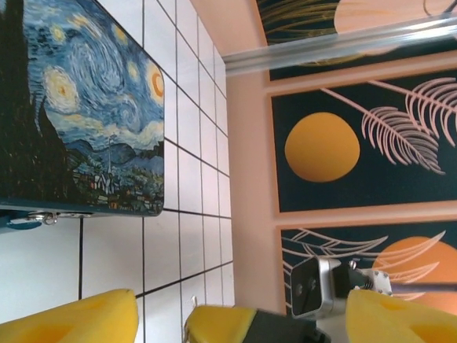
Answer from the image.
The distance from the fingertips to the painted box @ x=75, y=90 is 14.7 cm.
